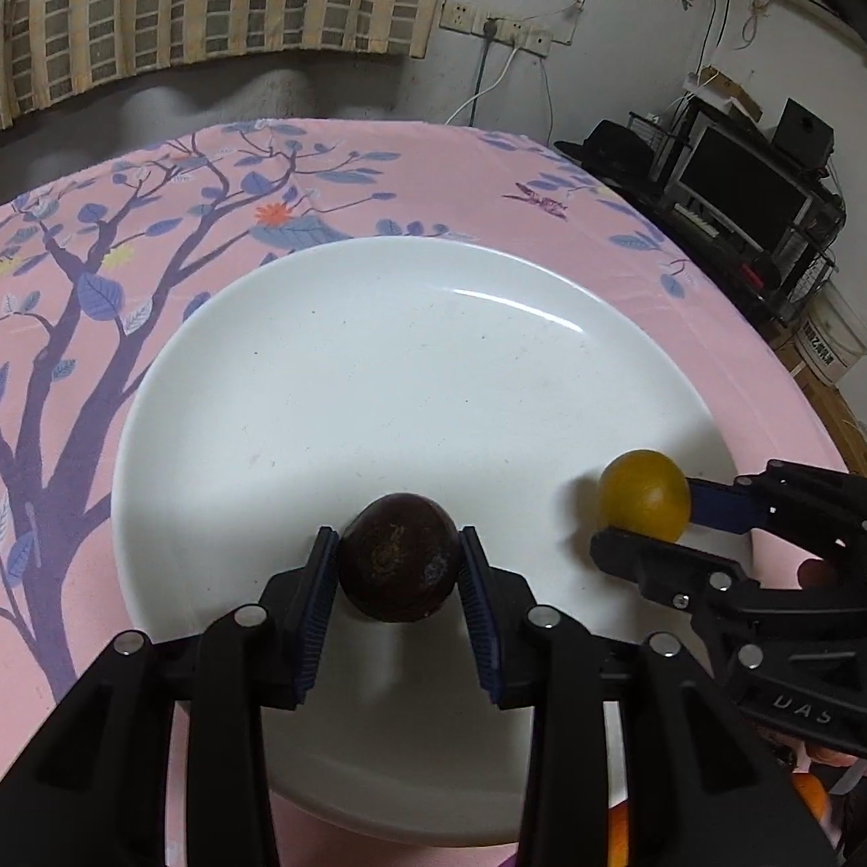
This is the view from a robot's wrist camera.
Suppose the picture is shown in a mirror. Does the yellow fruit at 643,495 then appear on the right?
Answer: no
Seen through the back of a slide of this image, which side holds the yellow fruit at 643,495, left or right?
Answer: left
